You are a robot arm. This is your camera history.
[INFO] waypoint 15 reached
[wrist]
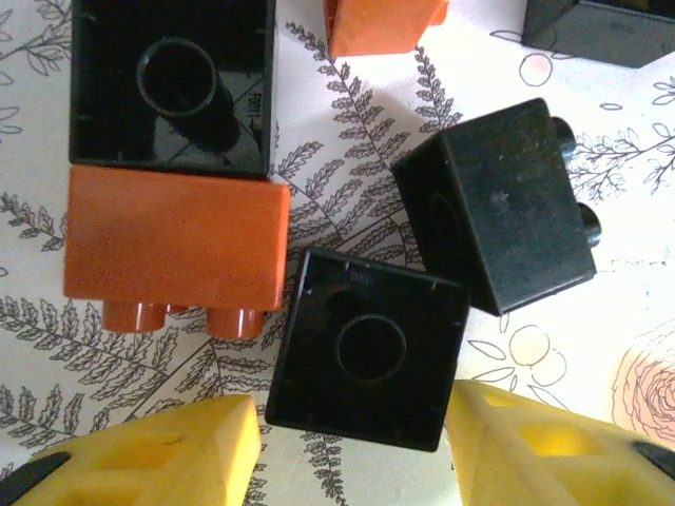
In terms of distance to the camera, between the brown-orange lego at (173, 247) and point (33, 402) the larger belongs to point (33, 402).
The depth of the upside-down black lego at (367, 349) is 7.3 cm.
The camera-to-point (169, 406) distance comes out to 9.1 cm.
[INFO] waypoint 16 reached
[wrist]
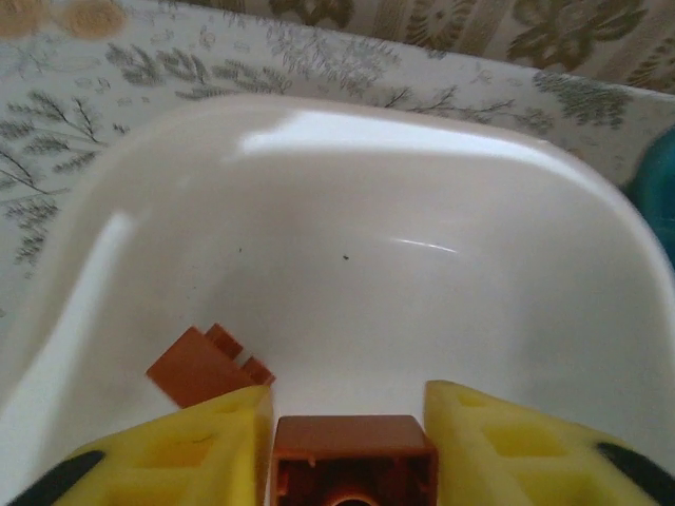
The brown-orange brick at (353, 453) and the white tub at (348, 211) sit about 10.3 cm from each other.
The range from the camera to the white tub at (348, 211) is 16.1 cm.
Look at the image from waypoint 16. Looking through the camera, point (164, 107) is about 19.0 cm away.
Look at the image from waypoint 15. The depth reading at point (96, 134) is 6.7 cm.
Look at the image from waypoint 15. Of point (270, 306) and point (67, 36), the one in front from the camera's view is point (270, 306).
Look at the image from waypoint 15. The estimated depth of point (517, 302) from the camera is 6.6 cm.
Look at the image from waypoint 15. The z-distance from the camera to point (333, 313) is 7.2 cm.
